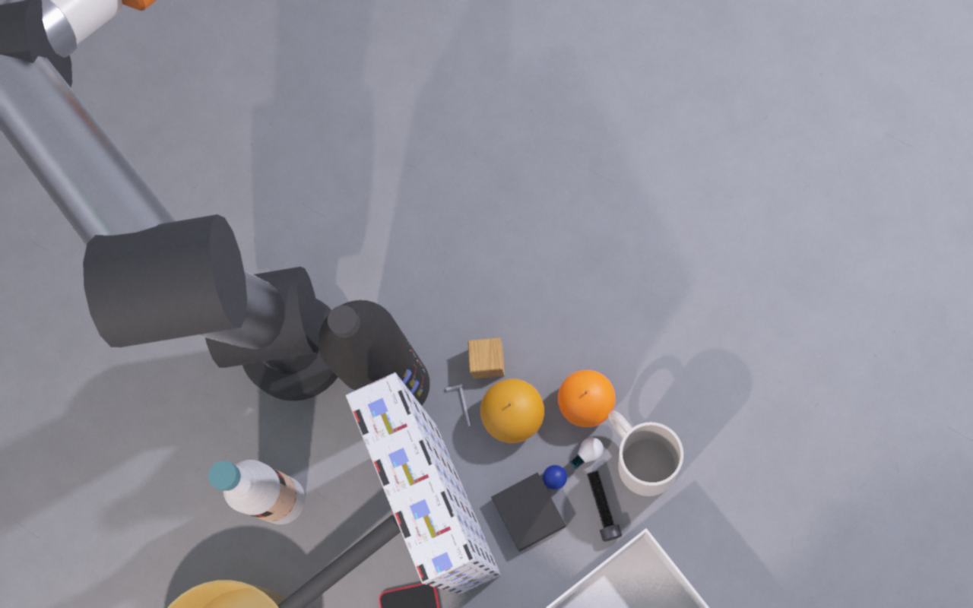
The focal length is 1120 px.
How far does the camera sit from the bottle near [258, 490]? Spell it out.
Four feet

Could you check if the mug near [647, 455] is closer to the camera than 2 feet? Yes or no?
No

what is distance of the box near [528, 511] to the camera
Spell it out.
Four feet

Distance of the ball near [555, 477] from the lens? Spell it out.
Four feet

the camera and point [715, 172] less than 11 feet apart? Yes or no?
Yes

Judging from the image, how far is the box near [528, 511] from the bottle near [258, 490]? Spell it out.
One foot

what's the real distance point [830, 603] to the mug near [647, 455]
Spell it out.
One foot

